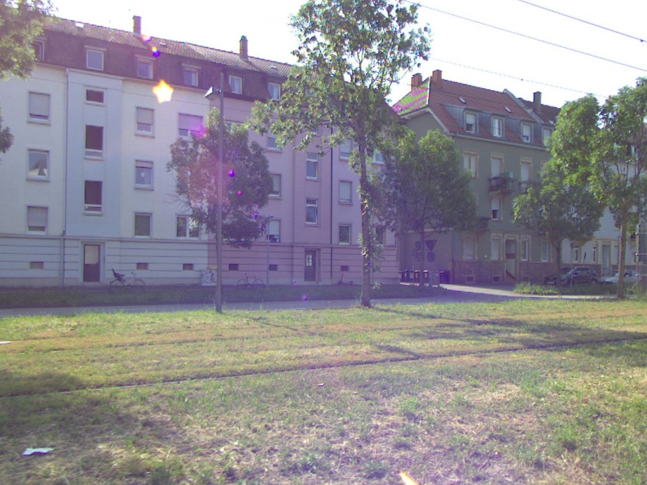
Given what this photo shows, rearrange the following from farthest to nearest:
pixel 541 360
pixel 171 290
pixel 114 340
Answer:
pixel 171 290
pixel 114 340
pixel 541 360

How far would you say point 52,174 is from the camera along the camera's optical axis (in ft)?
103

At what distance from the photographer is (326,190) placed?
4136cm

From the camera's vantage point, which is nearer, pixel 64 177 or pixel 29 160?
pixel 64 177

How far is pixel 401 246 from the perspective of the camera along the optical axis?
52975mm

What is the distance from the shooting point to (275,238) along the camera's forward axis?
39.1 m

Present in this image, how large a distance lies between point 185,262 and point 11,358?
29.0 meters

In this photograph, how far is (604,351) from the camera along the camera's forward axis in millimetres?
8404

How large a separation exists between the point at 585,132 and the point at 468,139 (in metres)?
23.4

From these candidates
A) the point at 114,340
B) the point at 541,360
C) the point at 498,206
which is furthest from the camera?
the point at 498,206

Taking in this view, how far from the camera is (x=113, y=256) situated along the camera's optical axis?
32.8 m

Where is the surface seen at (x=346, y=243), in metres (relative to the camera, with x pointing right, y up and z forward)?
(1.66, -0.13, 42.49)

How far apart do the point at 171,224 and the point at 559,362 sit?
3058cm

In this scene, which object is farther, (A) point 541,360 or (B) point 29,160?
(B) point 29,160

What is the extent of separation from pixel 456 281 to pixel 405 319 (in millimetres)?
31540

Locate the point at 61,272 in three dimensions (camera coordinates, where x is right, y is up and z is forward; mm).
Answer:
(-14909, -1639, 31284)

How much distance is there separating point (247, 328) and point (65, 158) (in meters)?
25.5

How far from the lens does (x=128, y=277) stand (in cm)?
3357

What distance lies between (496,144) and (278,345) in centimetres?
4700

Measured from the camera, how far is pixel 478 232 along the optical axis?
50.2 meters

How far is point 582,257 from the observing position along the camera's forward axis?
58115 mm

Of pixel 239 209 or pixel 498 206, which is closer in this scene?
pixel 239 209

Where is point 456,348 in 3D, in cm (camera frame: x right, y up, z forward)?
(197, -153, 864)
